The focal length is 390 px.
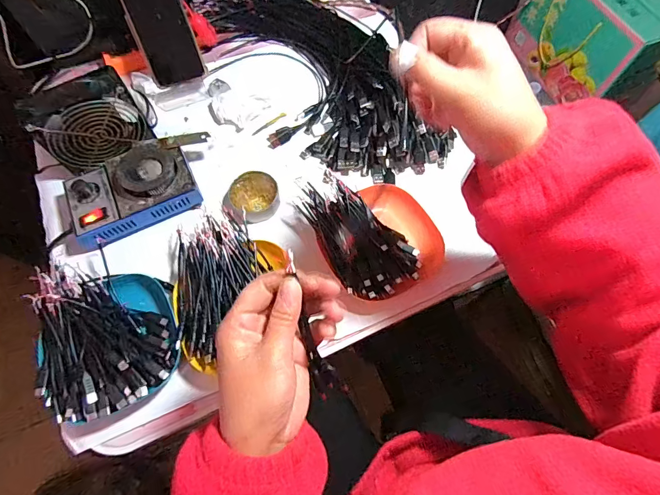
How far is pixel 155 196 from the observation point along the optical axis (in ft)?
1.600

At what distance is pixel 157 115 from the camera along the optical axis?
584 millimetres

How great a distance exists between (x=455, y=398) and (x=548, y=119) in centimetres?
40.3

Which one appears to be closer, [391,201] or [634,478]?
[634,478]

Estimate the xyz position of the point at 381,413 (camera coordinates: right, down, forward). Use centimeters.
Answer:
(7.0, 21.9, 53.5)

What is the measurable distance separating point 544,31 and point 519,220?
0.877 m

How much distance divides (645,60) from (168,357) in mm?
958

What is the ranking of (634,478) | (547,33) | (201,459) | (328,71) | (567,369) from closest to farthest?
1. (634,478)
2. (201,459)
3. (567,369)
4. (328,71)
5. (547,33)

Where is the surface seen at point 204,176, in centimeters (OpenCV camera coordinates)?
(-17.4, -10.0, 54.0)

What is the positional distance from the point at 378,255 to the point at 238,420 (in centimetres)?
24.8

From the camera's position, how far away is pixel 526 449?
0.285 m

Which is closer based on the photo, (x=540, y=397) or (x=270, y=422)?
(x=270, y=422)

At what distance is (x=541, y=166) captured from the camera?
9.88 inches

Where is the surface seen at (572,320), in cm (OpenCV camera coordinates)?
(21.4, 6.4, 34.5)

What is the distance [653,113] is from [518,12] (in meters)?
0.461

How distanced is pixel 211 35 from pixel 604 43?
30.28 inches

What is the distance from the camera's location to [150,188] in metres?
0.485

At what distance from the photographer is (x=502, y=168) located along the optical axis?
0.874ft

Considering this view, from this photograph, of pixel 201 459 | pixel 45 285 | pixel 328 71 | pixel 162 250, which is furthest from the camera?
pixel 328 71

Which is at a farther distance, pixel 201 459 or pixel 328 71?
pixel 328 71

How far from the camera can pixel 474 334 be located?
54.3 centimetres

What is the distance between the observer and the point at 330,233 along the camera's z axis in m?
0.463

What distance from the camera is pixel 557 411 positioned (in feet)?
1.623
